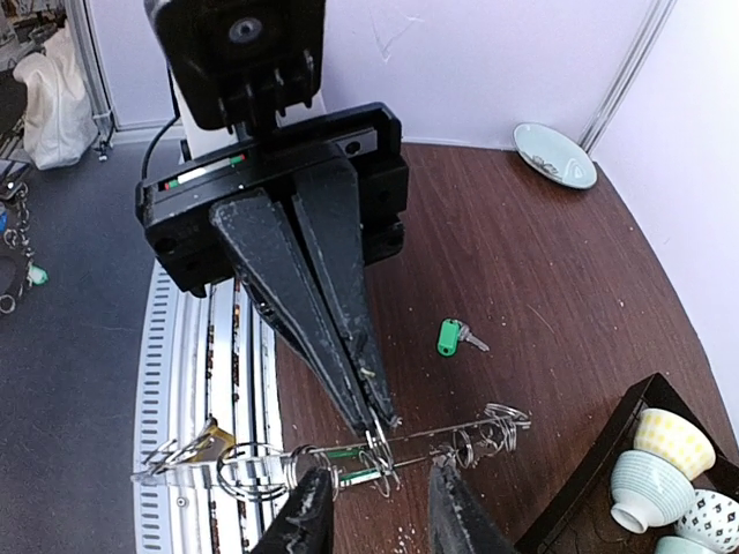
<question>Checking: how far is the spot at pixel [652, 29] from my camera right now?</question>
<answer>53.9 cm</answer>
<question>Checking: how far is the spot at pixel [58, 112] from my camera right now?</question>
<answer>44.9 cm</answer>
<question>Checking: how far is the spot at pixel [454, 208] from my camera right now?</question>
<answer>59.7 cm</answer>
